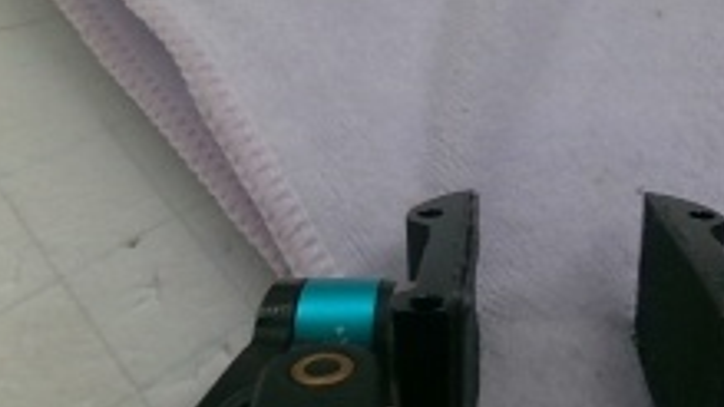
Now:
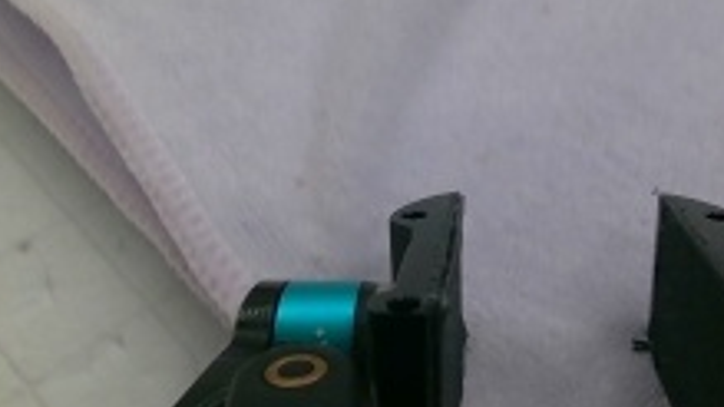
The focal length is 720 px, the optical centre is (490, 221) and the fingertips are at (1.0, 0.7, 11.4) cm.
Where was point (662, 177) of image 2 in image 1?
out of view
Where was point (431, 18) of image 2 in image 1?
[541, 21]
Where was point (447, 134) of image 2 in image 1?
[563, 150]
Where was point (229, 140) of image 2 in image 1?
[340, 143]
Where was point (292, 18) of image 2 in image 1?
[402, 17]
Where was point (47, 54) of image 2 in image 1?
[158, 53]
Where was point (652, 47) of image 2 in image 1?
out of view
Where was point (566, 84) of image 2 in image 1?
[685, 98]
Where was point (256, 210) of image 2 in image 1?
[361, 221]
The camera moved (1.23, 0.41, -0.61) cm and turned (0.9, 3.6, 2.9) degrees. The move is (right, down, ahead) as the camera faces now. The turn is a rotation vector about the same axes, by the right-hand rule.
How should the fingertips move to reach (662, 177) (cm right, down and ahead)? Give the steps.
Match in image 1: out of view, so can't triangulate
Depth by eye: about 13.6 cm
Right of the camera = (x - centre x) * depth / focal length = (662 - 490) * 13.6 / 720 = 3.2 cm
Down from the camera = (y - centre y) * depth / focal length = (177 - 221) * 13.6 / 720 = -0.8 cm
From the fingertips = (right, down, depth) - fingertips = (3.2, -0.8, 13.6) - (1.0, 0.7, 11.4) = (2.2, -1.5, 2.2) cm
If I closed now, would that point be between the fingertips? no
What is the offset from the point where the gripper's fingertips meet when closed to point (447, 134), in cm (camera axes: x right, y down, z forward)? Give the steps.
Match in image 1: (563, 150)
Lens distortion: small
Corrected for the turn = (563, 150) rotated by (-0.9, -3.6, -2.9) degrees = (514, 159)
Disparity in x = 514 - 447 = 67 px
Pixels from centre = 514 - 490 = 24 px
Depth = (focal length * move right - pixels from centre * move ahead) / disparity = (720 * 1.23 - 24 * (-0.61)) / 67 = (885.6 - (-14.64)) / 67 = 900.24 / 67 = 13.4 cm
Right of the camera = (x - centre x) * depth / focal length = (447 - 490) * 13.4 / 720 = -0.8 cm
Down from the camera = (y - centre y) * depth / focal length = (134 - 221) * 13.4 / 720 = -1.6 cm
From the fingertips = (right, down, depth) - fingertips = (-0.8, -1.6, 13.4) - (1.0, 0.7, 11.4) = (-1.8, -2.3, 2.0) cm
If I closed now, would that point be between the fingertips? no
